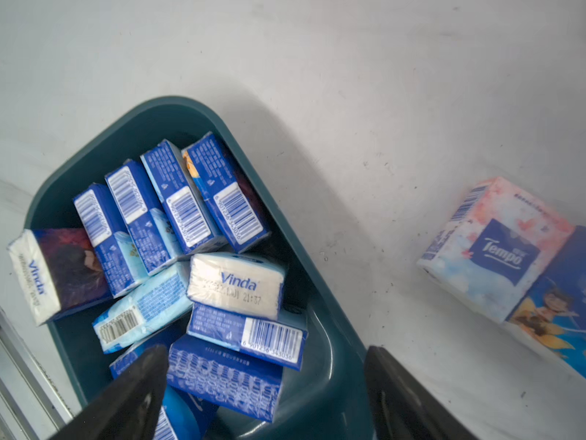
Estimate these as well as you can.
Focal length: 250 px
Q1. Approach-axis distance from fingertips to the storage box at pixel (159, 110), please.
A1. about 12 cm

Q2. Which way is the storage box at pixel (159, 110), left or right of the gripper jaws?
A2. left

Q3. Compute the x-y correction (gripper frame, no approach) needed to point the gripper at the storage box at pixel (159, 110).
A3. left 7 cm, up 8 cm

